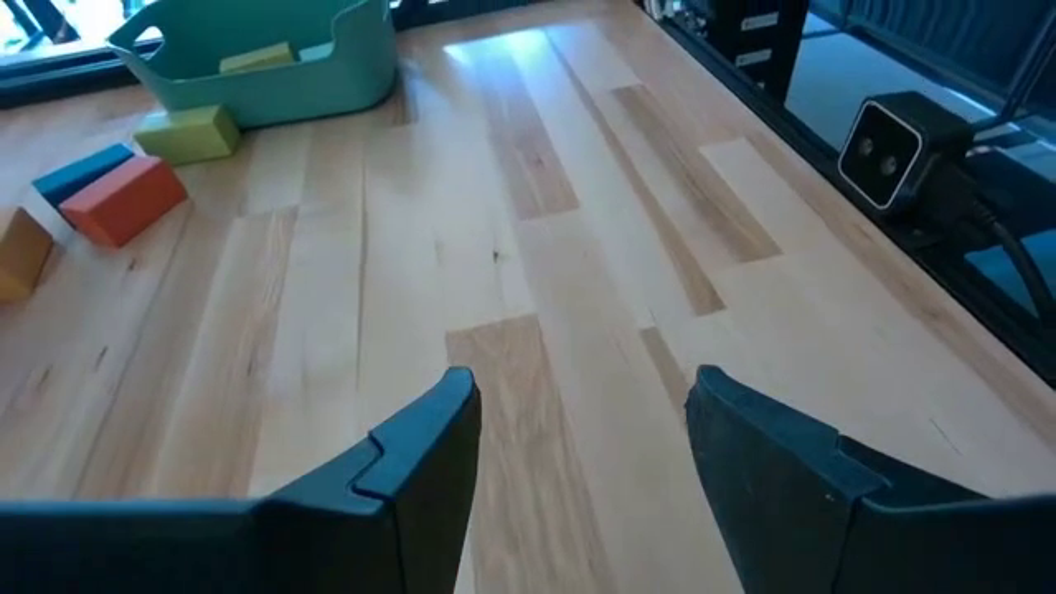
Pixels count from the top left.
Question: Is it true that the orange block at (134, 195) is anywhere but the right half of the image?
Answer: Yes

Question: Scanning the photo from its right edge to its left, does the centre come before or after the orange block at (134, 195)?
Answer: Before

